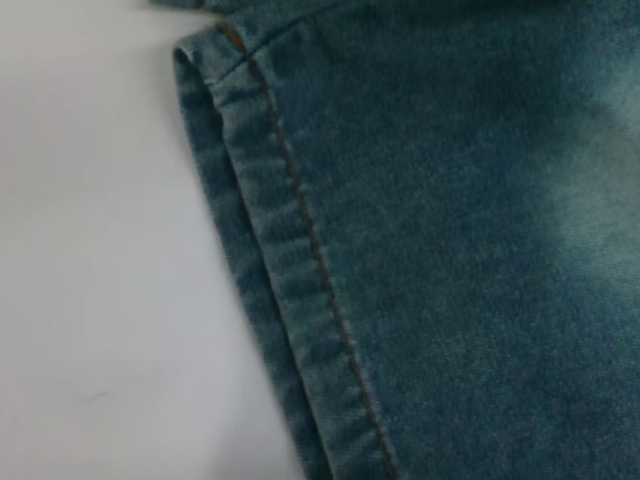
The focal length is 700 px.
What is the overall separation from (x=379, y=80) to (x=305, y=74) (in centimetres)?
2.3

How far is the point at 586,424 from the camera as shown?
210 millimetres

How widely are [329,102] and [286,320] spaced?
67 millimetres

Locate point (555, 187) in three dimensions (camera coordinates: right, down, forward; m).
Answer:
(0.071, -0.016, 0.214)

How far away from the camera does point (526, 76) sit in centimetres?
21.0

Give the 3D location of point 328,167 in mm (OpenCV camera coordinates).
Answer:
(2, -22, 213)

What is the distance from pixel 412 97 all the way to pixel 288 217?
0.172 feet

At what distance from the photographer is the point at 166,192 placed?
0.215 meters

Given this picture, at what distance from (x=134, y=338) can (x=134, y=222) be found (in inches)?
1.38

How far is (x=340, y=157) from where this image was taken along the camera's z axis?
0.214 meters

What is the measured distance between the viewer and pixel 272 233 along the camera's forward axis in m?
0.212

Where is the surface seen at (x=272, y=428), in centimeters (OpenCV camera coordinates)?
(-1.4, 5.6, 21.0)

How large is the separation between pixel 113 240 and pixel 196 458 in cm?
7.0

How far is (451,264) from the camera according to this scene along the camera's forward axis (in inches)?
8.36

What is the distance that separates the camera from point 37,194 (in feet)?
0.700

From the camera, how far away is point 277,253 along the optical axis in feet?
0.695

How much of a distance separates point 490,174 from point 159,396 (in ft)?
0.392

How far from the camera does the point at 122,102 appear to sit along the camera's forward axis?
21.6 cm
